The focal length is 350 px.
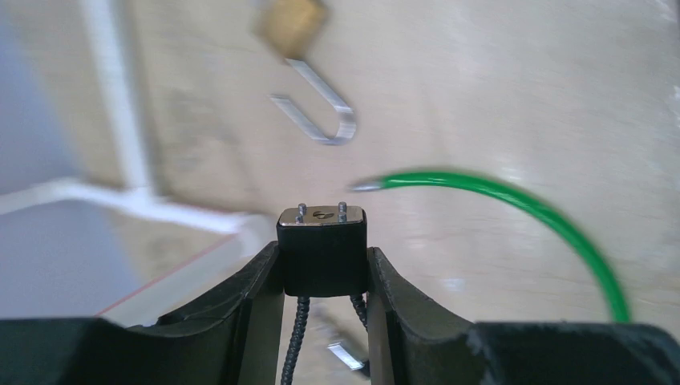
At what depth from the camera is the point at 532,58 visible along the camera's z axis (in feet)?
0.772

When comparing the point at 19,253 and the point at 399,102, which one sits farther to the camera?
the point at 19,253

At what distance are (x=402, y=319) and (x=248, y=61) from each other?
32.5 cm

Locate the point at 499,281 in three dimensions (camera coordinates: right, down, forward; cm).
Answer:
(13.4, 7.5, 30.0)

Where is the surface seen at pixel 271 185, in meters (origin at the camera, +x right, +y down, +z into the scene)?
(-0.081, -0.011, 0.377)

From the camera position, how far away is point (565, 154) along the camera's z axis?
9.67 inches

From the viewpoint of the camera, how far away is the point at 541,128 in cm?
24.7

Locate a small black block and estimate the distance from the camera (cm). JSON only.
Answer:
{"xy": [323, 269], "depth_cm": 12.7}

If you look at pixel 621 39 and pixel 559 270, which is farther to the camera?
pixel 559 270

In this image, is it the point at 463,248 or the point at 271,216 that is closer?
the point at 463,248

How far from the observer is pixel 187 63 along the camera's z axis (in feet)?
1.216

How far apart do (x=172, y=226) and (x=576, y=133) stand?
482 millimetres

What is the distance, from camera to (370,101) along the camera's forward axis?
0.296 meters

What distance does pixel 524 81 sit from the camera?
242mm

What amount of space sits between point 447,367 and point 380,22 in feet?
0.905

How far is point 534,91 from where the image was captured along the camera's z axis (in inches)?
9.50

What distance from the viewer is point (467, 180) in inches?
10.93

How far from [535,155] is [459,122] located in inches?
2.39
